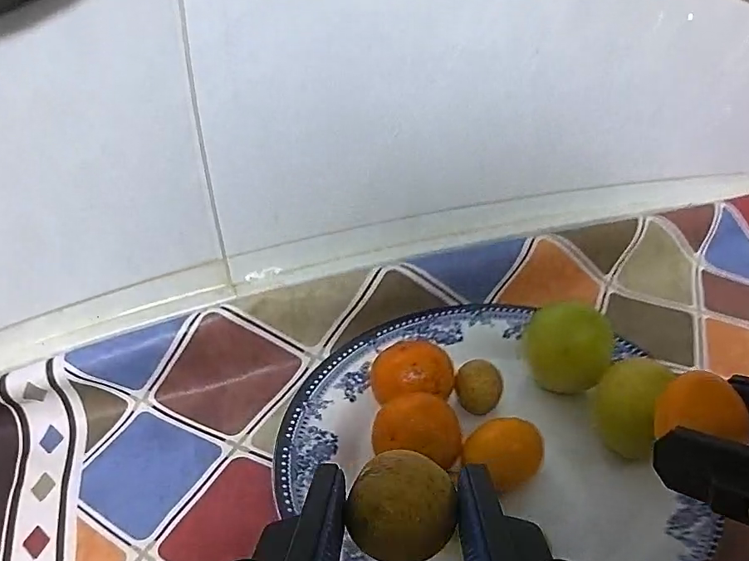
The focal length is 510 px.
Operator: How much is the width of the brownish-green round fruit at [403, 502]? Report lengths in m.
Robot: 0.025
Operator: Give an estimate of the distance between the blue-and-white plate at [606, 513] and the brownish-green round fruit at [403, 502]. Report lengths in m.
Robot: 0.143
